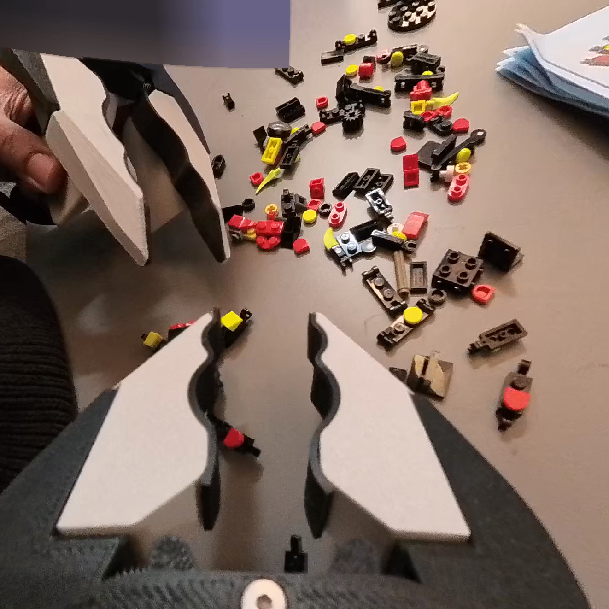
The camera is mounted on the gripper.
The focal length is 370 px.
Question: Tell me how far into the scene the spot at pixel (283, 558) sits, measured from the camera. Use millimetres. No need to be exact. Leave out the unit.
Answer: 138

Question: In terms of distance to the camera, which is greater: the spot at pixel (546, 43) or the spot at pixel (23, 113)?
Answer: spot at pixel (546, 43)

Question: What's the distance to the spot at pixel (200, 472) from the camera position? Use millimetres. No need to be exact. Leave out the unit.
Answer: 67

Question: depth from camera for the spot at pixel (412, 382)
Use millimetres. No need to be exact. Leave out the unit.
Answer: 163

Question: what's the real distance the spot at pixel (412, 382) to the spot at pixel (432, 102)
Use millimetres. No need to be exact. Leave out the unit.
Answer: 174

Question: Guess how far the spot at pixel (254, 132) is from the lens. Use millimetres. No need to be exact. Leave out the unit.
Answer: 263

